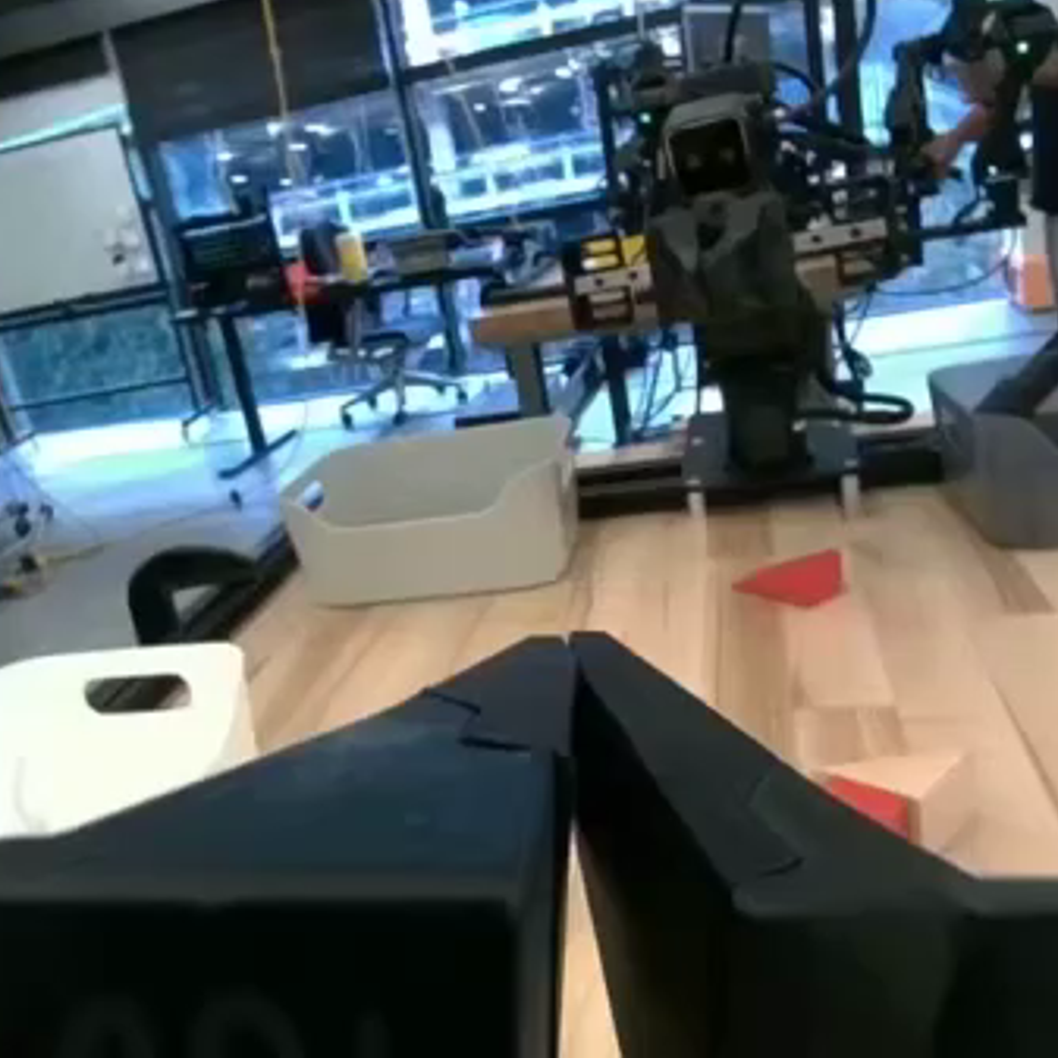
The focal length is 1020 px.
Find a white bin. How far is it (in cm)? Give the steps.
Pixel: (472, 519)
Edge pixels: (294, 539), (576, 496)
Size in pixels = √((576 − 294)² + (539 − 496)²) = 285 px
Real size ≈ 19.3 cm
Depth = focal length × real size / size in pixels = 1020 × 19.3 / 285 = 69.1 cm
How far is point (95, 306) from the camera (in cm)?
459.7
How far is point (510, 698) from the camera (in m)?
0.09
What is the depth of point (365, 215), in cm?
428.6
